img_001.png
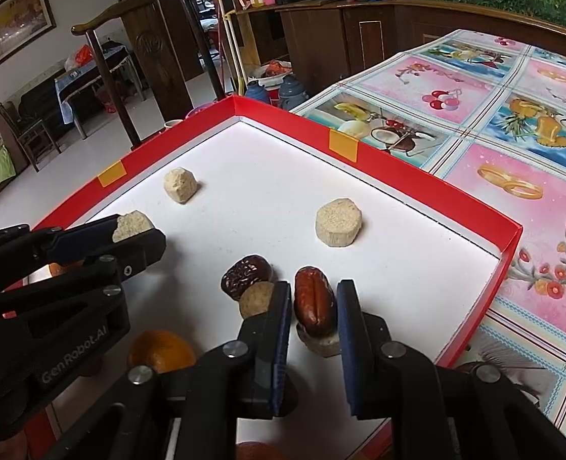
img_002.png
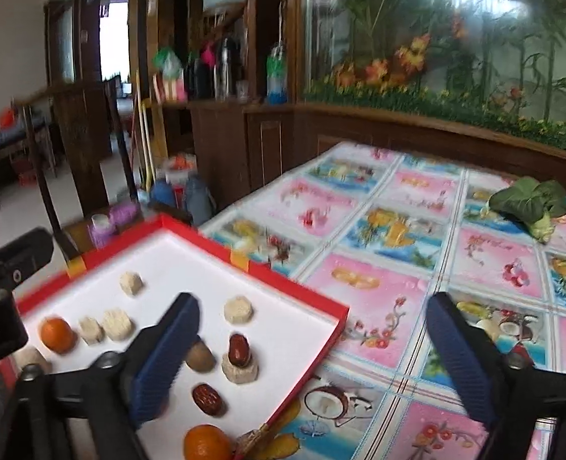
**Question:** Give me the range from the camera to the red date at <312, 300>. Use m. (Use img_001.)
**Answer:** The camera is 0.12 m from the red date at <312, 300>.

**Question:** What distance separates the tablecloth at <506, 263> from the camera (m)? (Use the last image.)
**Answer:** Roughly 0.33 m from the viewpoint.

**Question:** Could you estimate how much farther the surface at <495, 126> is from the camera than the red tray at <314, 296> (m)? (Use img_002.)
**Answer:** It's 0.77 m deeper.

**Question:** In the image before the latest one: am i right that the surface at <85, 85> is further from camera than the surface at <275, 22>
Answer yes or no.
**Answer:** Yes.

